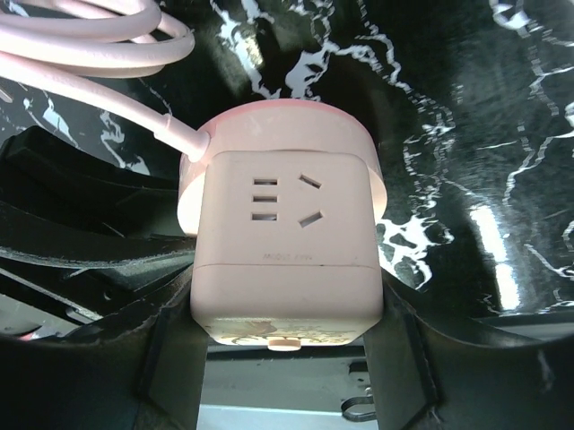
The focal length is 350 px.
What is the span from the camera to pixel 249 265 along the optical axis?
0.332ft

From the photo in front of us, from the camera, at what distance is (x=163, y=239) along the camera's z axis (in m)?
0.173

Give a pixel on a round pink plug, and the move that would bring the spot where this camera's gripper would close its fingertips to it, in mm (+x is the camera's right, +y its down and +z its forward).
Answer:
[279, 126], offset (-3, -55, -14)

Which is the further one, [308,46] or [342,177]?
[308,46]

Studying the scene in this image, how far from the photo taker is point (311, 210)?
0.110m

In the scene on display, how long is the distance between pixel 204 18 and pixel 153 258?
0.377 ft

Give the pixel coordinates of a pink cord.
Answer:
(90, 54)

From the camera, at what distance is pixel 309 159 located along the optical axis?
0.123 metres

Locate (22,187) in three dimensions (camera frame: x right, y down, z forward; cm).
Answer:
(-12.4, -1.4, 16.0)

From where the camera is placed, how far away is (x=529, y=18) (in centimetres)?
13.3

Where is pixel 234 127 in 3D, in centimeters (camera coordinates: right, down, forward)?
(-2.2, -3.6, 13.9)

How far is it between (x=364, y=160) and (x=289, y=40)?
0.071 m

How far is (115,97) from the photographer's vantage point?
0.443ft

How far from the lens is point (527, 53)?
0.461 feet

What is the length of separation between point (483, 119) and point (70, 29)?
0.173 meters

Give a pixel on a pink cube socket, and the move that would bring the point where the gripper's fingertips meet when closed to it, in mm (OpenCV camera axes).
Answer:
(285, 242), offset (0, -12, -45)

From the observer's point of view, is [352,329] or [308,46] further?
[308,46]

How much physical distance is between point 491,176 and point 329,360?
246 mm

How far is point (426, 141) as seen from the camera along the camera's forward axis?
176mm

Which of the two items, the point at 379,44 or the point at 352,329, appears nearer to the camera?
the point at 352,329
